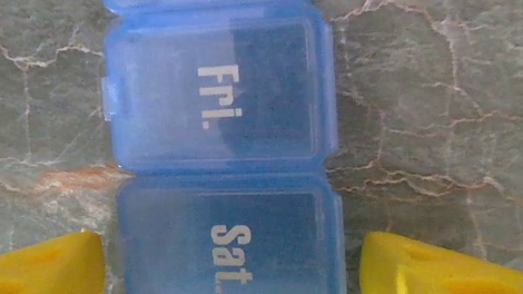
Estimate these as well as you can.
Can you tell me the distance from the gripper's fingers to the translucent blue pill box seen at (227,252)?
1.2 centimetres

